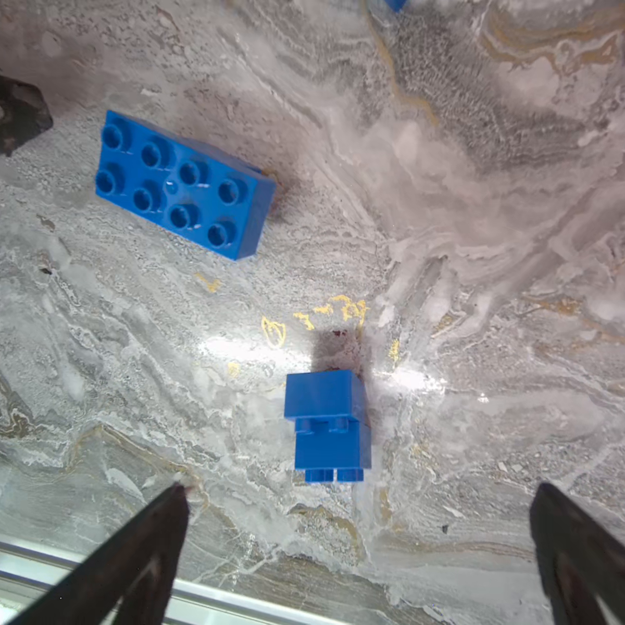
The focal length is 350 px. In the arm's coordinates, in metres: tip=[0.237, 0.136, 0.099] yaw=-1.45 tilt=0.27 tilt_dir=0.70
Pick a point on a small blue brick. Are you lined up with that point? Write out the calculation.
Small blue brick: pixel (324, 398)
Spot straight below the gripper: (383, 365)
Error right in the picture ~ -0.025 m
Error up in the picture ~ -0.004 m
Picture right, in the arm's axes = (cos(yaw), sin(yaw)) = (cos(-1.45), sin(-1.45)) = (0.121, -0.993)
Picture up, in the arm's axes = (-sin(yaw), cos(yaw)) = (0.993, 0.121)
Move = error right * picture right + error up * picture up = -0.025 * (0.121, -0.993) + (-0.004) * (0.993, 0.121) = (-0.007, 0.024) m
New position = tip + move = (0.237, 0.136) + (-0.007, 0.024) = (0.230, 0.160) m
Length of the move = sqrt((-0.007)**2 + 0.024**2) = 0.025 m
Lined up (within 0.02 m)? 0.025 >= 0.02, so no
